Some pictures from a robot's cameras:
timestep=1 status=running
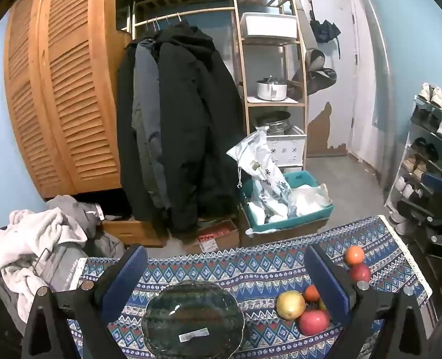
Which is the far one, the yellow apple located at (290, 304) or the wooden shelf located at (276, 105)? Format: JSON {"result": "wooden shelf"}
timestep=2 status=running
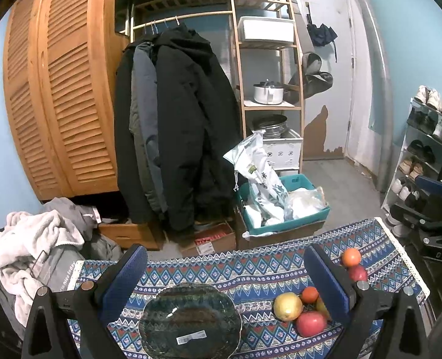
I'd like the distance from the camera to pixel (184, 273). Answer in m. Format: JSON {"result_m": 0.489}
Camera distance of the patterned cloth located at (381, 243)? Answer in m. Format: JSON {"result_m": 0.460}
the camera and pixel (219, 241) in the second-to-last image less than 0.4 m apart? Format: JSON {"result": false}
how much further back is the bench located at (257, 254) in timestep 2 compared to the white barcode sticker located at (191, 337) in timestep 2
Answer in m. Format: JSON {"result_m": 0.183}
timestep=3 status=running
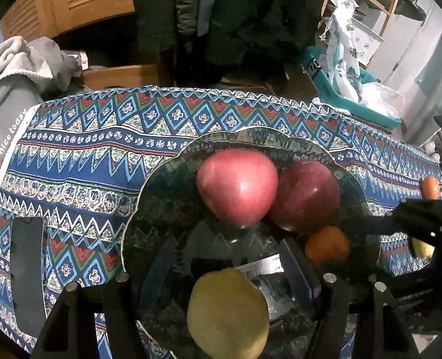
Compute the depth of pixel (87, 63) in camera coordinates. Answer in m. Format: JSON {"result_m": 0.503}
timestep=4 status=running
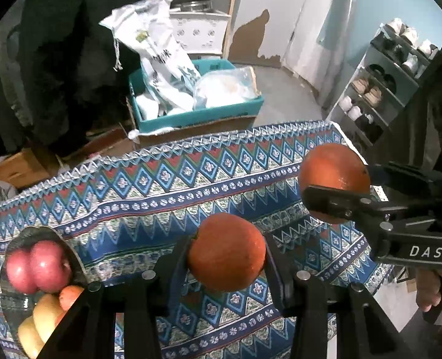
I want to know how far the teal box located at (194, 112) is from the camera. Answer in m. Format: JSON {"result_m": 0.427}
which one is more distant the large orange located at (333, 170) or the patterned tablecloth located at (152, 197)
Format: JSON {"result": "patterned tablecloth"}
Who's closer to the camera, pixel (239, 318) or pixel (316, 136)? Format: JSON {"result": "pixel (239, 318)"}
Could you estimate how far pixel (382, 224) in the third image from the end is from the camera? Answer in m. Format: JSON {"result_m": 0.514}
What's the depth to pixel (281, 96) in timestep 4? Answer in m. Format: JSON {"result_m": 1.271}
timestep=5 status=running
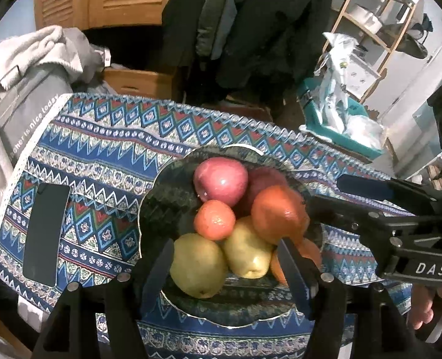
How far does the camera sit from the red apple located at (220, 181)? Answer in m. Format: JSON {"result_m": 0.227}
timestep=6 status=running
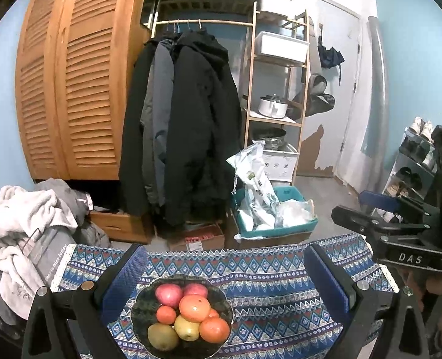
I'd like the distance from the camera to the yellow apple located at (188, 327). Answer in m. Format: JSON {"result_m": 0.307}
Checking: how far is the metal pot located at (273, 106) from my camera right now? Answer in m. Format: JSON {"result_m": 0.858}
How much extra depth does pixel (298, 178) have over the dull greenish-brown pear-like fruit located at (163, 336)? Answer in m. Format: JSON {"result_m": 1.596}
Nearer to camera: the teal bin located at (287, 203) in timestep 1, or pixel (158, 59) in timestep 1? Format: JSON {"result": "pixel (158, 59) in timestep 1"}
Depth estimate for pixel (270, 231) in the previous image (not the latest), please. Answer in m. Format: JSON {"result_m": 0.183}
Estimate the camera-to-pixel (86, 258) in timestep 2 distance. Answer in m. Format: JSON {"result_m": 0.685}
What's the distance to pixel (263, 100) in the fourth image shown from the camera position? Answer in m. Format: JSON {"result_m": 0.502}
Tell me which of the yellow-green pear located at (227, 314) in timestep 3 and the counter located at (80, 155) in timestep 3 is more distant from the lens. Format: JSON {"result": "counter"}
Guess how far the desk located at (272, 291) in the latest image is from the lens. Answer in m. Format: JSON {"result_m": 0.452}
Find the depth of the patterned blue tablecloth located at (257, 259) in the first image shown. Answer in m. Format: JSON {"result_m": 0.494}
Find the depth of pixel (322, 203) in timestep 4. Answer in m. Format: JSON {"result_m": 0.116}
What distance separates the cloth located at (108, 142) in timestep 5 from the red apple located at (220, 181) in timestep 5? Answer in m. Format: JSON {"result_m": 0.208}
